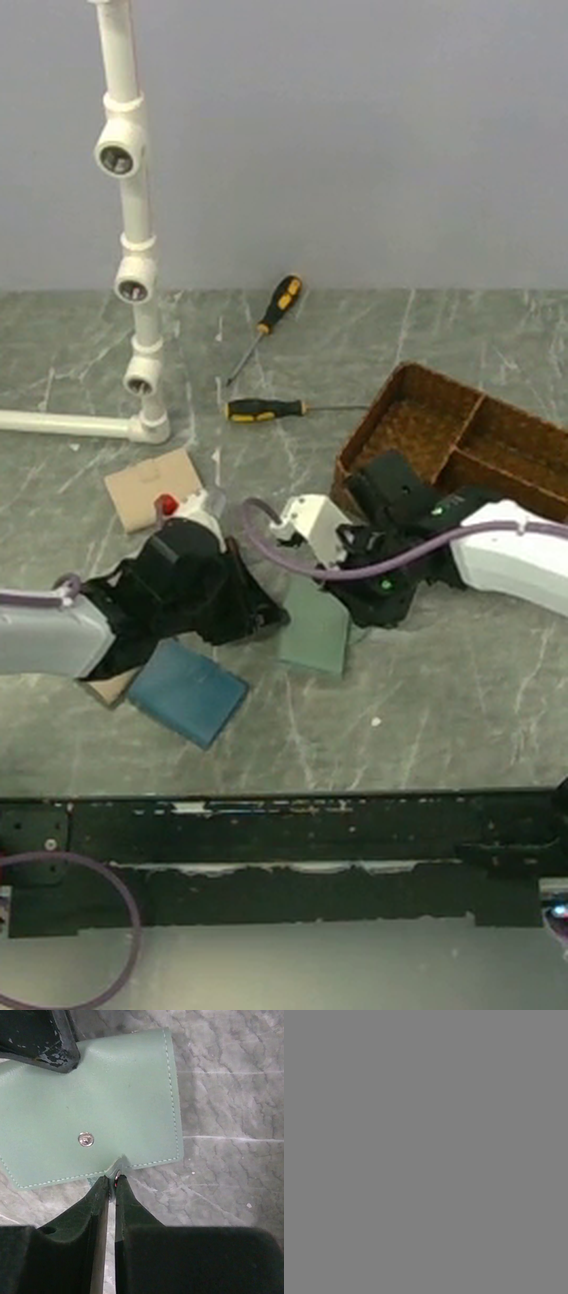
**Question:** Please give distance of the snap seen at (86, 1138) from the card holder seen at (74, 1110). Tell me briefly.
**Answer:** Somewhere around 1.7 centimeters.

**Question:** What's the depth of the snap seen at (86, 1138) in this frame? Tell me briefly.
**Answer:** Around 14.0 centimeters.

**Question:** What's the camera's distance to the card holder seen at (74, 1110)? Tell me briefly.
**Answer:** Depth: 13.2 centimeters.

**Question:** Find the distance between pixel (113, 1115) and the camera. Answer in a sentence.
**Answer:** It's roughly 13.6 centimeters from the lens.

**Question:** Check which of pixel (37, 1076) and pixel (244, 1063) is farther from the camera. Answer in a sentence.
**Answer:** That would be pixel (244, 1063).

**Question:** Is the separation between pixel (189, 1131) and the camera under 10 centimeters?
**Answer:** nope

